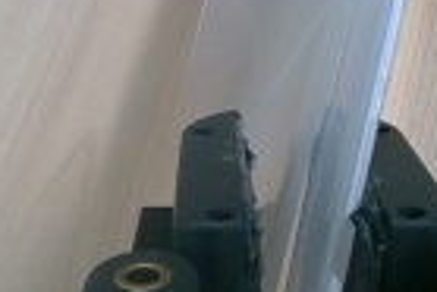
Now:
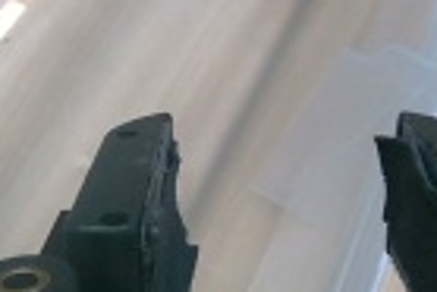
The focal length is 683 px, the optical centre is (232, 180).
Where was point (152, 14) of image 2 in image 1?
out of view
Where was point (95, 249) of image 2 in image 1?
on the gripper
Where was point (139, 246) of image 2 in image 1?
on the gripper
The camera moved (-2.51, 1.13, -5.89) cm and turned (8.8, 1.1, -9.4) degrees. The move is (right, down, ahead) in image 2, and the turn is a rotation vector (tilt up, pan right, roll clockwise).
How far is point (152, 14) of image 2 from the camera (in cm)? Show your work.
Same point in image 1: out of view, so can't triangulate
Estimated depth ≈ 25.5 cm
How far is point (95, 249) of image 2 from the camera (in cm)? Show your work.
Same point in image 1: it moves with the camera, so can't triangulate
Estimated depth ≈ 8.0 cm
